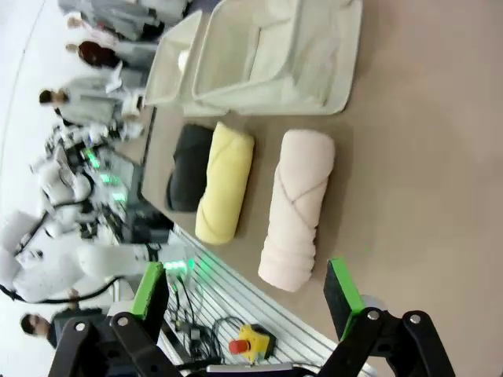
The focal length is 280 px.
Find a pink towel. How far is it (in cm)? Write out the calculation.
Location: (297, 205)
Opposite edges: (280, 288), (312, 130)
Apparent span = sqrt((312 - 280)^2 + (288 - 130)^2) = 161 px
Physical span: about 21.5 cm
Distance = focal length * physical span / apparent span = 280 * 21.5 / 161 = 37.4 cm
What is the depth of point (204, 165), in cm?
64.8
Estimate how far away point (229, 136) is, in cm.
49.9
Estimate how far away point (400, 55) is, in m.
0.312
